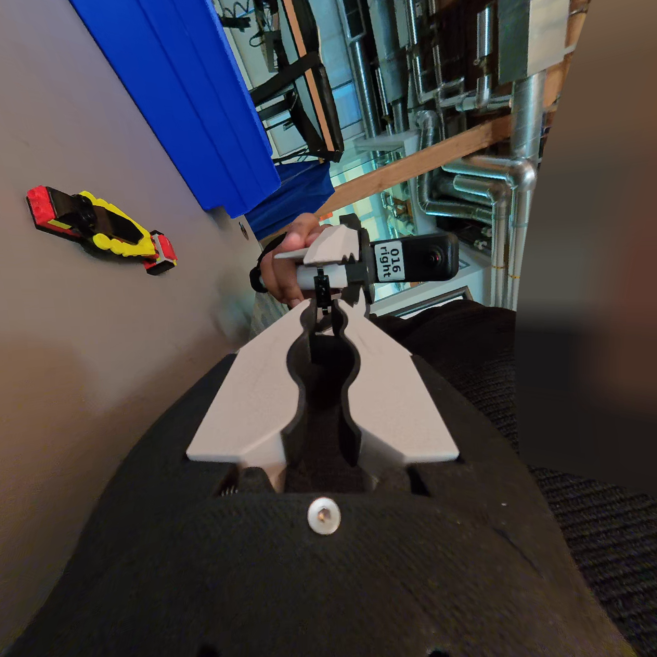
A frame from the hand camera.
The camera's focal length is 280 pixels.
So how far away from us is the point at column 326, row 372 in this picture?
About 34.2 centimeters from the camera.
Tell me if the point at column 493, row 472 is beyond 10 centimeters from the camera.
Nope.
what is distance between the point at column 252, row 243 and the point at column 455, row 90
The distance is about 427.3 centimeters.
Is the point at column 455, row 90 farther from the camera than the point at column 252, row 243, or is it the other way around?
the point at column 455, row 90
